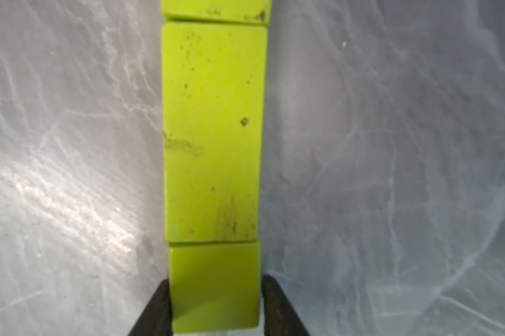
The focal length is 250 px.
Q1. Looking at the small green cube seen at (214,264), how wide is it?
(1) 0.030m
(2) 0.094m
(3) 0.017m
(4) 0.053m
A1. (1)

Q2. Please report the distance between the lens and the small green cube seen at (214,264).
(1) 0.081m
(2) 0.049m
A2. (1)

